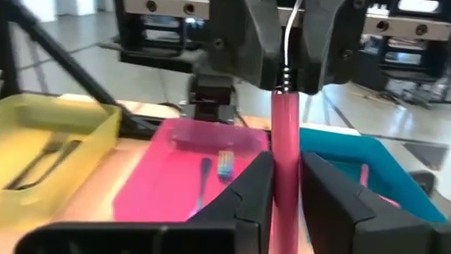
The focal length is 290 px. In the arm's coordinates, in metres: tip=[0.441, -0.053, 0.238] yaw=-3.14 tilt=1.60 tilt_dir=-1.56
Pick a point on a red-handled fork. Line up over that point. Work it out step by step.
Red-handled fork: at (284, 155)
Where the gripper would land: (289, 160)
Offset right in the picture ≈ -0.004 m
Offset up in the picture ≈ -0.010 m
Picture right, in the arm's axes = (cos(yaw), sin(yaw)) = (cos(-3.14), sin(-3.14)) = (-1.000, -0.002)
Picture up, in the arm's axes = (-sin(yaw), cos(yaw)) = (0.002, -1.000)
Move = offset right · picture right + offset up · picture up = -0.004 · (-1.000, -0.002) + (-0.010) · (0.002, -1.000) = (0.004, 0.010) m
New position = tip + move = (0.441, -0.053) + (0.004, 0.010) = (0.445, -0.043) m
Length of the move = √(0.004² + 0.010²) = 0.011 m
Lined up to begin with (within 0.02 m)? 0.011 < 0.02, so yes
